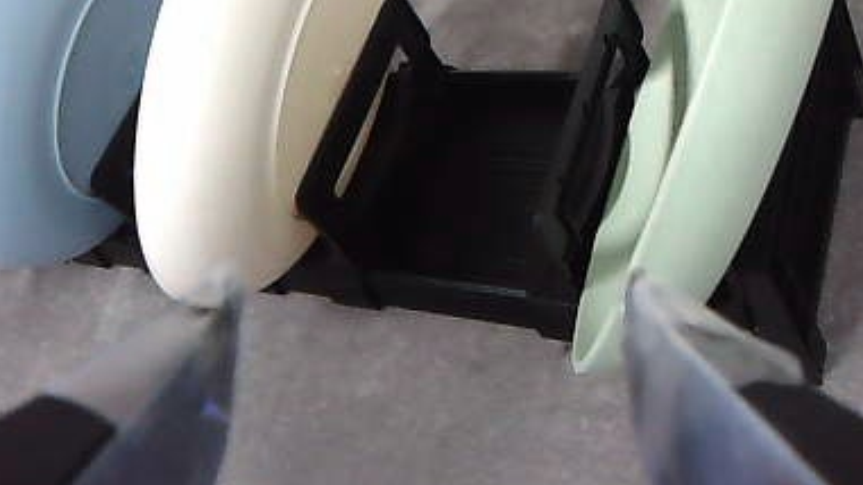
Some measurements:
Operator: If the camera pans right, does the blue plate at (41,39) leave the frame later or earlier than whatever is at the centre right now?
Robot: Earlier.
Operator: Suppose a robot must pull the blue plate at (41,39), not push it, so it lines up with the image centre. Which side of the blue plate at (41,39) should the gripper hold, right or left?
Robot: Right.
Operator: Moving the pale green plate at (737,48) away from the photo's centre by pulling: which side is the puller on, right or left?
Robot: Right.
